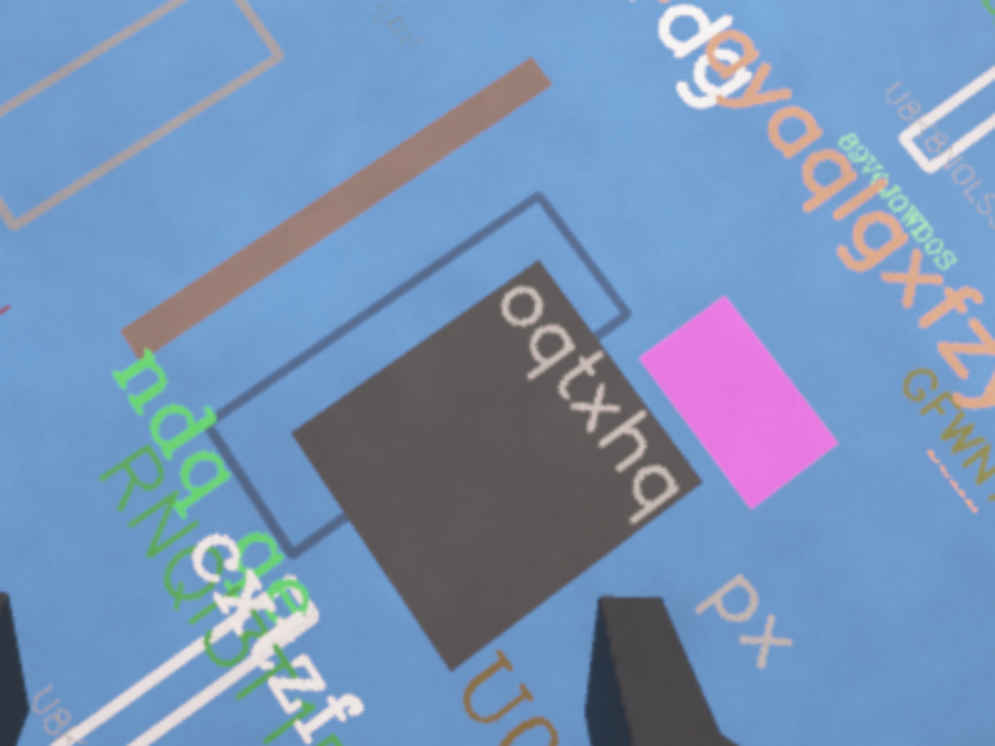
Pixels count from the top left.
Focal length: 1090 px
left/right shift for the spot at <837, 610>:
Right 0.107 meters
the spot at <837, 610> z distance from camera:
0.242 meters
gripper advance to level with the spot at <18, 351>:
0.120 meters
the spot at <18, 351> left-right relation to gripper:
Left
